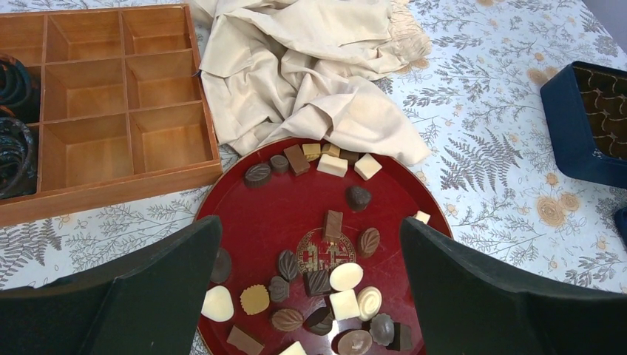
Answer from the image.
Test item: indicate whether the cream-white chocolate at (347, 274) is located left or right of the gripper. right
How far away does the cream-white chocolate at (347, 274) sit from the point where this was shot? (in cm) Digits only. 34.6
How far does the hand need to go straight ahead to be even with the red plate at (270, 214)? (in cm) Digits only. 12.8
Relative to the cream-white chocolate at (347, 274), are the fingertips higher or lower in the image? Higher.
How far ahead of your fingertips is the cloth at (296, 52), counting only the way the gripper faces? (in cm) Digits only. 33.1
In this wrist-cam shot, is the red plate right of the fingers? No.
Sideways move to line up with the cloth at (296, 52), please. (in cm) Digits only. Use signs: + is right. -2.4
